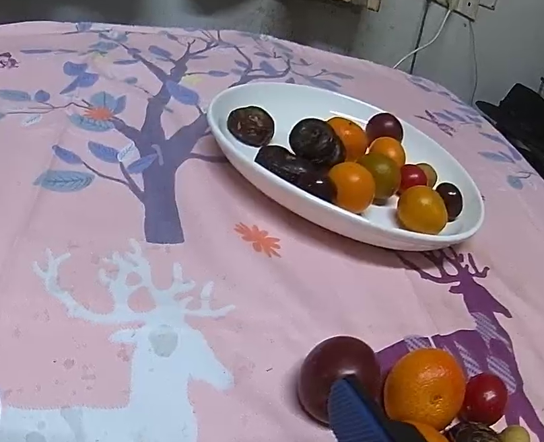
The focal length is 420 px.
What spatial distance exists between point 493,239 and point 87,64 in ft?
1.547

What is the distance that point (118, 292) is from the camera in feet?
0.660

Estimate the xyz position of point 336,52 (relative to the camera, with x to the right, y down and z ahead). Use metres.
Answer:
(0.213, -0.495, 1.152)

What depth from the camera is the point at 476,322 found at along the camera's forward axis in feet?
0.868

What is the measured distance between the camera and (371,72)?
26.88 inches

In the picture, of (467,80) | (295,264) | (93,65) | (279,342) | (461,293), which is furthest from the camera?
(467,80)

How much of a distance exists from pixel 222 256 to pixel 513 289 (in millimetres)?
251

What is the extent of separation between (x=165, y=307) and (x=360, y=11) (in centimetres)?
114.2

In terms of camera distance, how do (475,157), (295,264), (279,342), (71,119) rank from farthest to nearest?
(475,157) → (71,119) → (295,264) → (279,342)

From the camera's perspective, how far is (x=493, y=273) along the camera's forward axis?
31.9cm

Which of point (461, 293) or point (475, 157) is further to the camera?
point (475, 157)

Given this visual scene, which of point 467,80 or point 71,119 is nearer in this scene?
point 71,119

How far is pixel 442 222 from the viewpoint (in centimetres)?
29.7

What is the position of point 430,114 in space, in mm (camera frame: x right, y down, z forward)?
(259, -170, 614)

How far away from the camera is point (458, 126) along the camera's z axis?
60.9cm

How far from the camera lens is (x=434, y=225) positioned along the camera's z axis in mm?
295

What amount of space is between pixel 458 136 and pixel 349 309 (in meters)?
0.447

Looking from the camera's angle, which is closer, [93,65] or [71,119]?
[71,119]

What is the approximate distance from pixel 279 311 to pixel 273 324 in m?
0.011

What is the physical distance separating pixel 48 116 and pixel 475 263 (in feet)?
1.288

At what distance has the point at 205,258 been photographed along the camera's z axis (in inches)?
9.40

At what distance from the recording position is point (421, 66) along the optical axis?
3.998 ft

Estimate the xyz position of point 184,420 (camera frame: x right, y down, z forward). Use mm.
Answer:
(-34, 84, 158)
